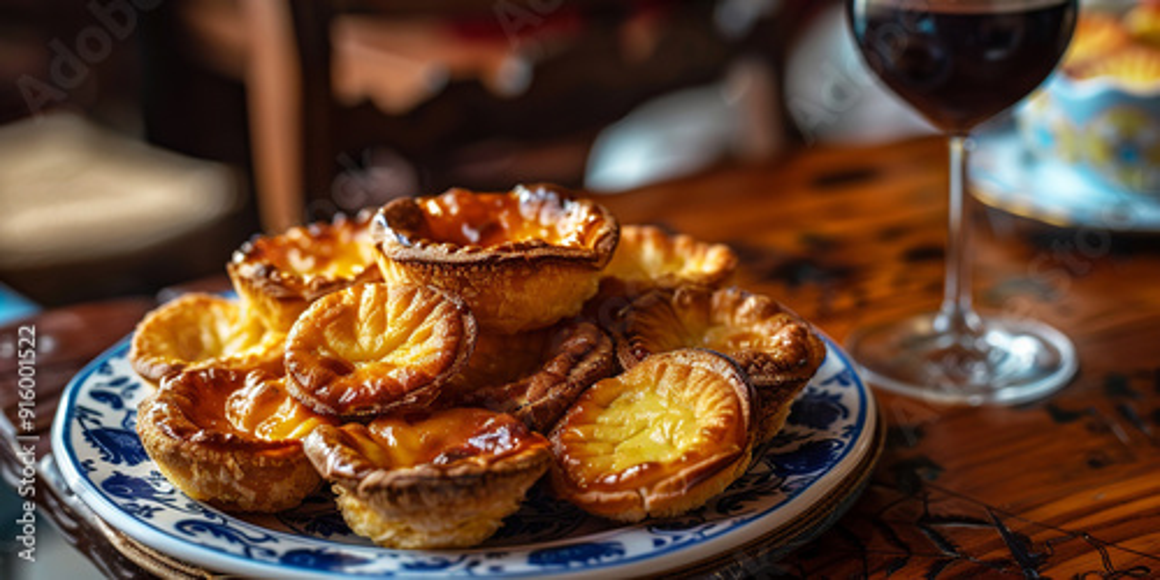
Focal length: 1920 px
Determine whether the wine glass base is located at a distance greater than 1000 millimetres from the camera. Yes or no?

no

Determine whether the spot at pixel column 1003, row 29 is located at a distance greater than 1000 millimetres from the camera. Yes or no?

no

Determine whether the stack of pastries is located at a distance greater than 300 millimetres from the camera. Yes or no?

yes

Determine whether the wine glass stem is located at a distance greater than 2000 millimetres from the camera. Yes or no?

no

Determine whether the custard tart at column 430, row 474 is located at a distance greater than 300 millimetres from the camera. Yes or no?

yes

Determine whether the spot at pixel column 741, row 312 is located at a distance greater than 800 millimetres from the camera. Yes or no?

no

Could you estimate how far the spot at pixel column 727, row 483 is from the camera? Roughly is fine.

536 millimetres

